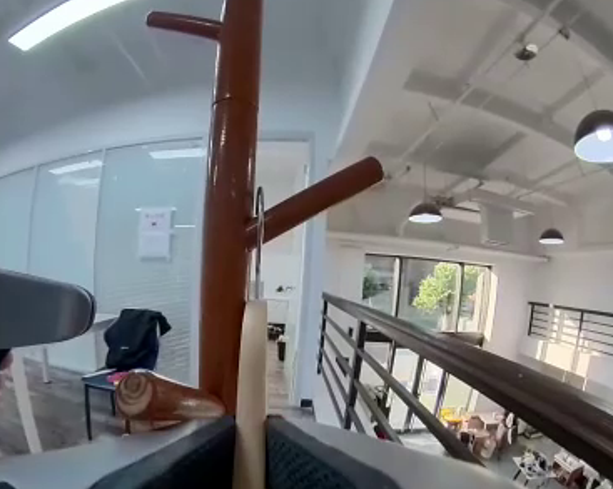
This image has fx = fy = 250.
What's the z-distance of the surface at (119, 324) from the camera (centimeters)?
Roughly 148 centimeters
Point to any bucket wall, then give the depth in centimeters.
Not in the image
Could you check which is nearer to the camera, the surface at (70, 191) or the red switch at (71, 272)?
Red switch not found
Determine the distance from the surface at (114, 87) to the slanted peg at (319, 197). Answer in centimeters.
Roughly 330 centimeters
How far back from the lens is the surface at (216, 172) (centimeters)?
Roughly 15 centimeters
